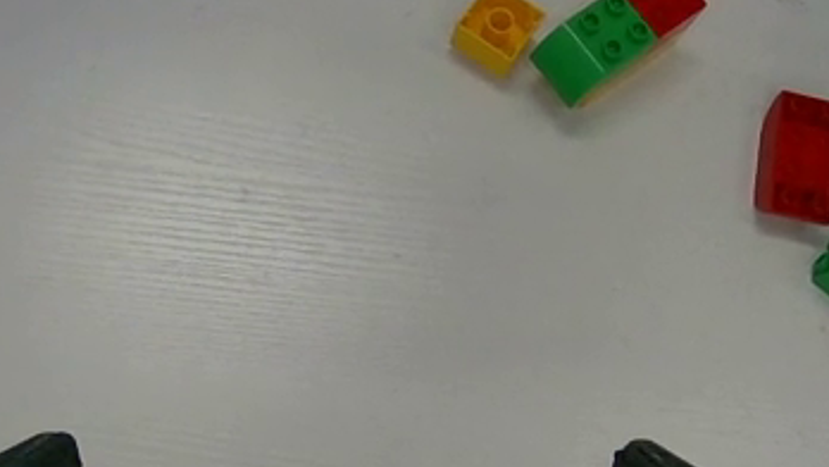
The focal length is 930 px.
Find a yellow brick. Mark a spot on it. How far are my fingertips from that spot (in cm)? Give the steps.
Where the fingertips would meet: pixel (337, 456), depth ≈ 14.9 cm
Yellow brick: pixel (494, 32), depth ≈ 43.2 cm
Ahead = object depth - fingertip depth = 43.2 - 14.9 = 28.3 cm
Right of the fingertips ≈ 6.2 cm
Down from the fingertips ≈ -16.5 cm
Distance = sqrt(ahead^2 + right^2 + down^2) = sqrt(28.3^2 + 6.2^2 + (-16.5)^2) = 33.3 cm
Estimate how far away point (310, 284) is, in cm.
42.4
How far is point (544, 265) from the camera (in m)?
0.436
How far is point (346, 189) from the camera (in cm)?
43.3
